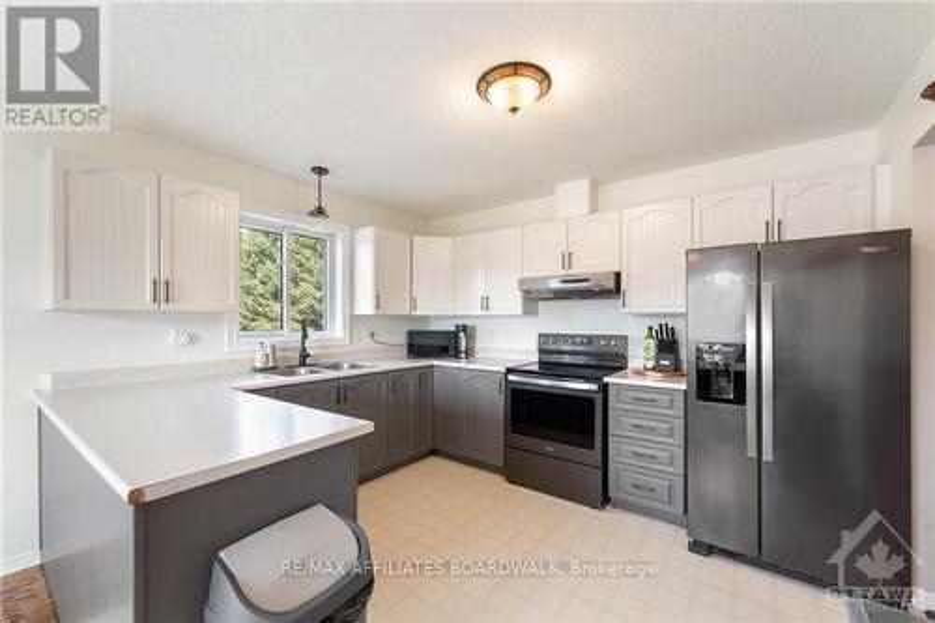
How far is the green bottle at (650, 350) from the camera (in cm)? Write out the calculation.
Edge pixels: (650, 325), (648, 370)
Real size ≈ 33.0 cm
Size in pixels = √((650 − 648)² + (370 − 325)²) = 45 px
Focal length ≈ 400 px
Distance = focal length × real size ÷ size in pixels = 400 × 33.0 ÷ 45 = 293.3 cm
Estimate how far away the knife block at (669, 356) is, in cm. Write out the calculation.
Edge pixels: (667, 340), (667, 372)
Real size ≈ 21.9 cm
Size in pixels = 372 − 340 = 32 px
Distance = focal length × real size ÷ size in pixels = 400 × 21.9 ÷ 32 = 273.8 cm
